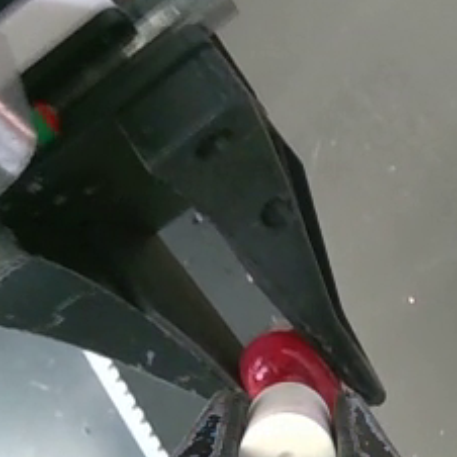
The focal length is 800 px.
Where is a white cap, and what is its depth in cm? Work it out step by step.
Pixel: (288, 449)
Edges: (241, 445), (334, 445)
Span in pixels = 334 − 241 = 93 px
Actual span ≈ 1.5 cm
Distance = focal length × actual span ÷ span in pixels = 800 × 1.5 ÷ 93 = 12.9 cm
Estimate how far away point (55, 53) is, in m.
0.14
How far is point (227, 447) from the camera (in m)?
0.12
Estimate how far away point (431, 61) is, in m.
0.47
